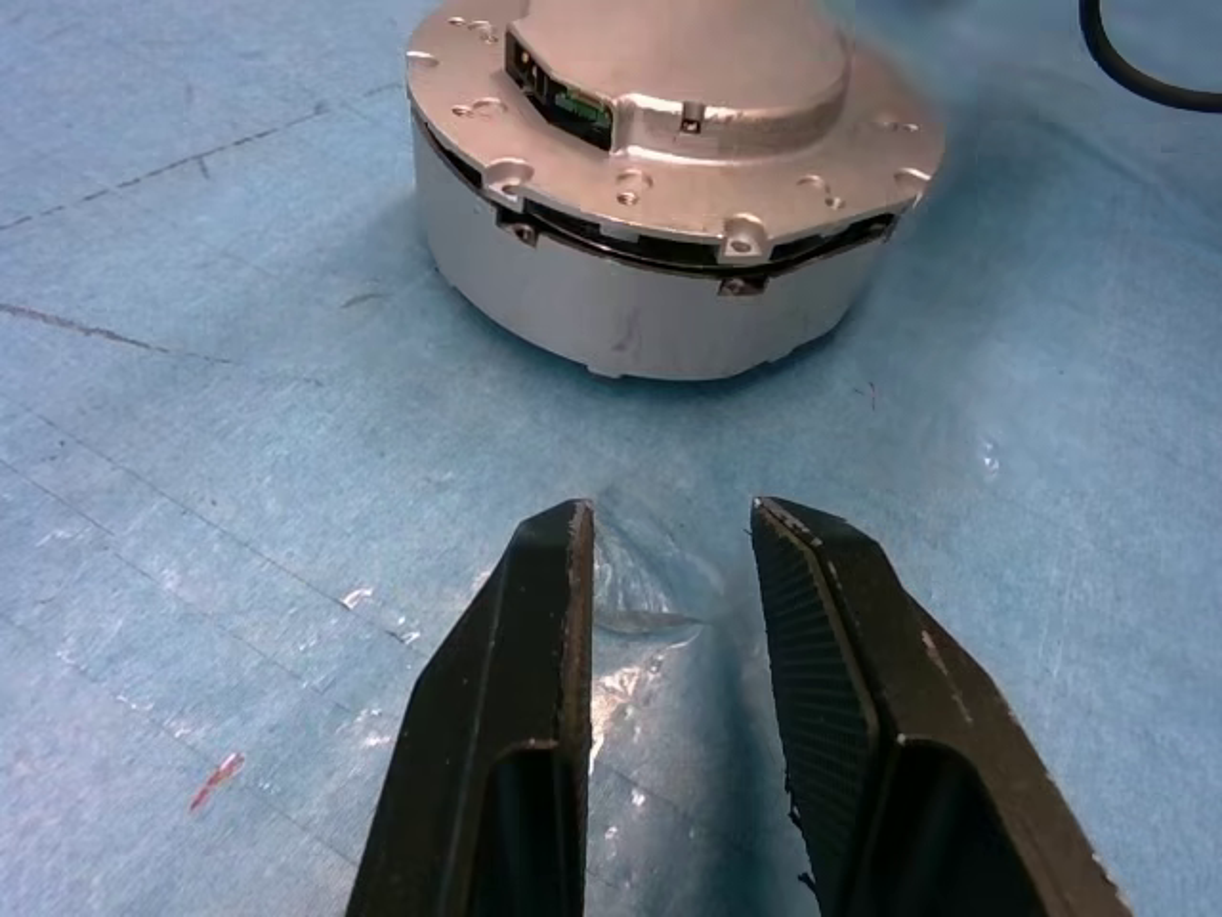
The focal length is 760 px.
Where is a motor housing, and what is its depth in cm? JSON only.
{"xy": [648, 287], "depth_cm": 11.6}
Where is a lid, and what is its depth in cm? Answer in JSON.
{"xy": [669, 96], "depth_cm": 11.3}
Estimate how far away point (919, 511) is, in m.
0.137
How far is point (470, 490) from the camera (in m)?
0.124
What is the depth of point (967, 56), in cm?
25.6
